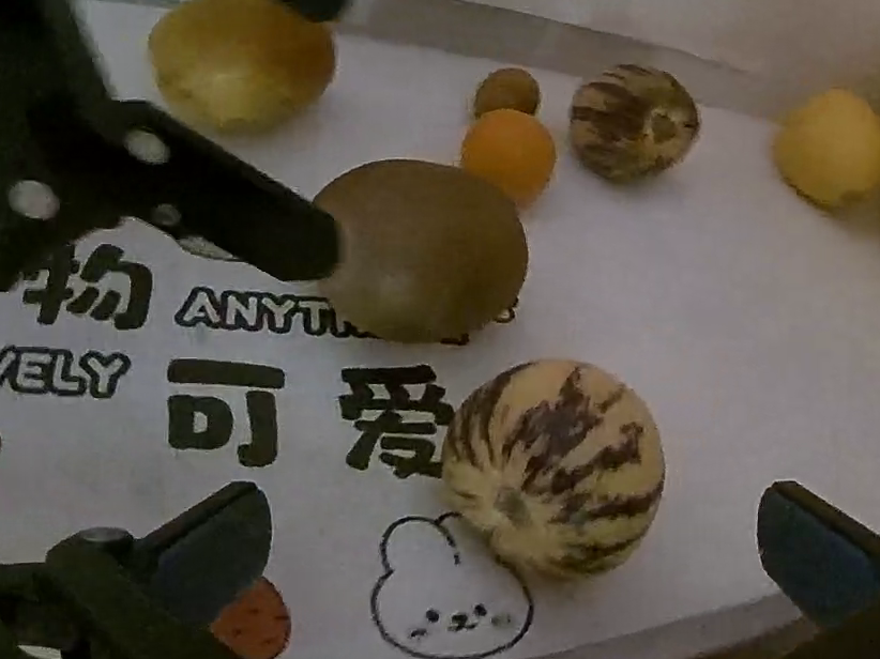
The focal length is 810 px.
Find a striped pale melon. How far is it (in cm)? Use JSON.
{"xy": [556, 461], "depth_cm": 17.0}
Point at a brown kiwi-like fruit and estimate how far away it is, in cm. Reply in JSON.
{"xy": [430, 244], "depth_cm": 20.7}
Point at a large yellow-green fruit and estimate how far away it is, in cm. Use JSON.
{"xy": [234, 61], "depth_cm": 24.2}
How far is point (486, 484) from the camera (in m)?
0.178
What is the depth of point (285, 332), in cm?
22.5
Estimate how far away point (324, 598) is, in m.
0.175
